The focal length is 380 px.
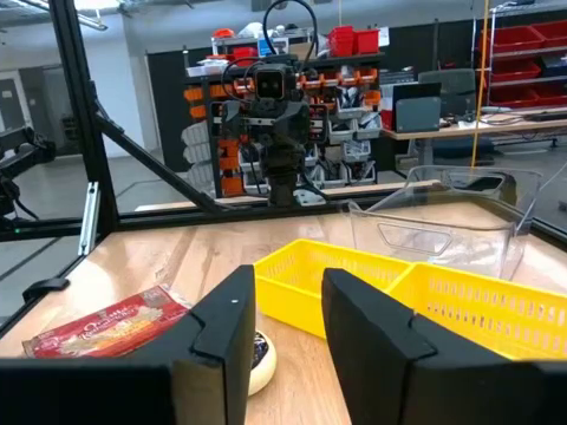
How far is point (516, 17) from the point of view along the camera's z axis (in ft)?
14.540

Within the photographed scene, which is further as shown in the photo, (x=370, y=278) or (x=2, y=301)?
(x=2, y=301)

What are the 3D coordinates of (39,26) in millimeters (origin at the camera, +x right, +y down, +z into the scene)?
(-2675, -2044, 3946)

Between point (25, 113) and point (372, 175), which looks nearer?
point (372, 175)

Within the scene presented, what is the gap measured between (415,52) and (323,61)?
9.275 feet

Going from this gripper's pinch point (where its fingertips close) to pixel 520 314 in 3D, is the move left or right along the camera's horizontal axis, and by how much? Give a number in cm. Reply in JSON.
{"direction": "right", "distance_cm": 20.4}

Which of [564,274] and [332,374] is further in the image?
[564,274]

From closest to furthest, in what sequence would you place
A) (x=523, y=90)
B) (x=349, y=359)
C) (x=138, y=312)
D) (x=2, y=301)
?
(x=349, y=359) → (x=138, y=312) → (x=2, y=301) → (x=523, y=90)

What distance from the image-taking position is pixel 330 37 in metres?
2.257

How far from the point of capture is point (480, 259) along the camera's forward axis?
44.6 centimetres

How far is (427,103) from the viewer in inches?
87.13

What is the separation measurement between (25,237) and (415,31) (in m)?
4.770

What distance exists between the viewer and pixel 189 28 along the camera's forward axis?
4321mm

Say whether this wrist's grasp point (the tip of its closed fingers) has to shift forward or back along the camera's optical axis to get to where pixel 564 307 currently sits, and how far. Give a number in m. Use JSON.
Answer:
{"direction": "forward", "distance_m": 0.223}

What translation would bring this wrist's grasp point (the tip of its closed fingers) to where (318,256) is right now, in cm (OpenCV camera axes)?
(4.1, 3.6, 37.2)

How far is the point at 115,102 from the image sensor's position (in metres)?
4.427

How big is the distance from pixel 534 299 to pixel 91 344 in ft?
1.367

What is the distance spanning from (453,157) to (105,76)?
3838 millimetres

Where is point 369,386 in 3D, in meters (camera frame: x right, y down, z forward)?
(0.016, 0.034, 0.075)

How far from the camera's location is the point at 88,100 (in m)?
0.664

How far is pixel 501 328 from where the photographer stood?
1.184 feet

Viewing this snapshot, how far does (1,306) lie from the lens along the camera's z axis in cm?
198.4

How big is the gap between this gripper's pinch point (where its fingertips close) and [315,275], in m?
0.383

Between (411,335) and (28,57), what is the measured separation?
5.184 metres

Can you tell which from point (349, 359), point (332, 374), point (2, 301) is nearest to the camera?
point (349, 359)

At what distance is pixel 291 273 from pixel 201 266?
0.548 ft

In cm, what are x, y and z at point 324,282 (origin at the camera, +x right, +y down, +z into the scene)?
(1.1, 1.9, 10.4)
